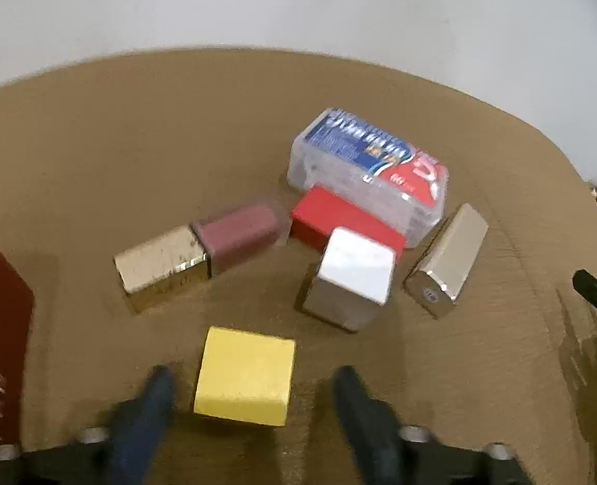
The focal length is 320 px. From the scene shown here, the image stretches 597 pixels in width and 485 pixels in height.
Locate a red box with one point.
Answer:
(340, 220)

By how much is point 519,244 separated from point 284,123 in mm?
215

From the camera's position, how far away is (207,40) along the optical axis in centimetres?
31.2

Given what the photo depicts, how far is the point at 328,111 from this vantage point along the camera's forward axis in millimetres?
196

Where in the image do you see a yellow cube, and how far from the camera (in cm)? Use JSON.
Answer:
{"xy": [245, 375], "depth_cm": 9.8}

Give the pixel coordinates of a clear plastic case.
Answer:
[371, 170]

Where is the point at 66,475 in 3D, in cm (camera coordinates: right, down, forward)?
(-5.4, 5.4, 4.5)

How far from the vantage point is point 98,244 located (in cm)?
14.4

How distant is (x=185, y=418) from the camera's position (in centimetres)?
10.8

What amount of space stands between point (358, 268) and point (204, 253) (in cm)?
6.6

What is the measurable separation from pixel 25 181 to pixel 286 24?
319mm

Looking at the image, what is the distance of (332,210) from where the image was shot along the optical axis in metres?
0.171

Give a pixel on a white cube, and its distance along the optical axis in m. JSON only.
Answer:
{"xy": [348, 278], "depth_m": 0.129}

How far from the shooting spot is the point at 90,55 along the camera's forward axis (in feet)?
0.900

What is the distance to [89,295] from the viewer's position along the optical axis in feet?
0.415

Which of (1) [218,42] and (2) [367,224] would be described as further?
(1) [218,42]

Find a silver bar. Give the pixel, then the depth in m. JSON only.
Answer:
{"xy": [448, 260], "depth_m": 0.163}

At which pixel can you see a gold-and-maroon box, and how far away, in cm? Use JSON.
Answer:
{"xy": [198, 254], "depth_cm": 13.4}

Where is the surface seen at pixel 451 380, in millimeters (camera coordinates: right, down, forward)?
(81, 67, 140)

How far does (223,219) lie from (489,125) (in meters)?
0.396

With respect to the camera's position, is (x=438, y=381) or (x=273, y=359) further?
(x=438, y=381)

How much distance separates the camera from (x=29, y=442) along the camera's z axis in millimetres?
78

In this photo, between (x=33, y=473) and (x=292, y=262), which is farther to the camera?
(x=292, y=262)
